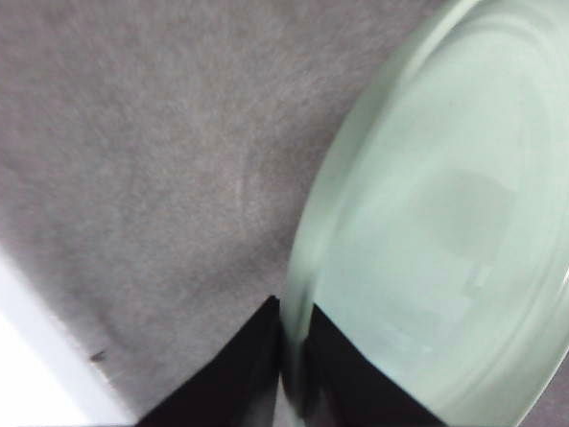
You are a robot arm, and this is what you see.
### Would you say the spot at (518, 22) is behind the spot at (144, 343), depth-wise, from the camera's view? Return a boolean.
False

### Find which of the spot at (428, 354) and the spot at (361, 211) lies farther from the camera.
It's the spot at (428, 354).

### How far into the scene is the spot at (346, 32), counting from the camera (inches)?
The camera is 8.9 inches from the spot at (346, 32).

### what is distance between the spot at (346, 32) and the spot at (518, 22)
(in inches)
Estimated: 4.3 inches.

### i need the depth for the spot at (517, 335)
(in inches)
8.1 inches.

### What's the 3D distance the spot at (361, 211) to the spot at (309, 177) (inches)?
4.2 inches or so.

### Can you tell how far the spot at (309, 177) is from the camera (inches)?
Its depth is about 9.3 inches.

